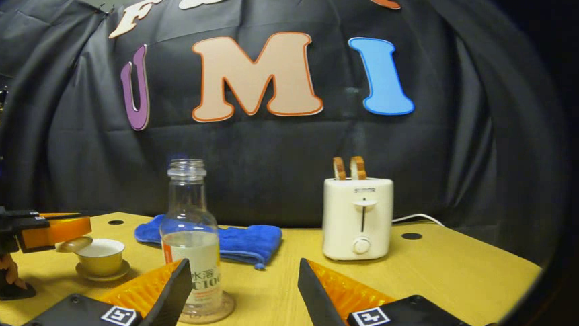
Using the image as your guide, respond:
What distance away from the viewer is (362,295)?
0.296 ft

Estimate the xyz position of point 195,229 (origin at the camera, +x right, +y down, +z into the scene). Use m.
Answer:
(-0.085, 0.070, 0.175)

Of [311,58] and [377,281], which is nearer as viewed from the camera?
[377,281]

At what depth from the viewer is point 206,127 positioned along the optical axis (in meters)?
0.555

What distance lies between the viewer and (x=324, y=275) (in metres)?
0.115

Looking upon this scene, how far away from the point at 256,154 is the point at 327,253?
1.080ft

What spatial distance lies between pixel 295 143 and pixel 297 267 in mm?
335

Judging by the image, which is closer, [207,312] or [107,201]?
[207,312]

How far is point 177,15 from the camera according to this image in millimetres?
562

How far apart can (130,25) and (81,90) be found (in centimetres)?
40.5

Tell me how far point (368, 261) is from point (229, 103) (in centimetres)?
53.1

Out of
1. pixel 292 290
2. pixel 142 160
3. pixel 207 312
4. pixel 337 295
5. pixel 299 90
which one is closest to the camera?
pixel 337 295

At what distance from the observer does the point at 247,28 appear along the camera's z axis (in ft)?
1.781

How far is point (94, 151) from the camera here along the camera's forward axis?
54.9cm

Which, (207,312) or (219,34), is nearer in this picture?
(207,312)

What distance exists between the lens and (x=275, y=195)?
1.844ft

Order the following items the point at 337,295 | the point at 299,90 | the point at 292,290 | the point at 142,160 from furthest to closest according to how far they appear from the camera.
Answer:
the point at 142,160, the point at 299,90, the point at 292,290, the point at 337,295

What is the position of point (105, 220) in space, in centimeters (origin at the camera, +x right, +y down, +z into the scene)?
(-60.9, 21.9, 49.9)

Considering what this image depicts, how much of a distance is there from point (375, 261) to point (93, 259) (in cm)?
45.5

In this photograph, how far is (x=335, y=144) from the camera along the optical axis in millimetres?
541

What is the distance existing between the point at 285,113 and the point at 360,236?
37.1 centimetres

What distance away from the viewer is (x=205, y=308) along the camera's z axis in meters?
0.170

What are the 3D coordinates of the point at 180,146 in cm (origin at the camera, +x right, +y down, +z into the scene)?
(-31.6, -5.7, 56.8)
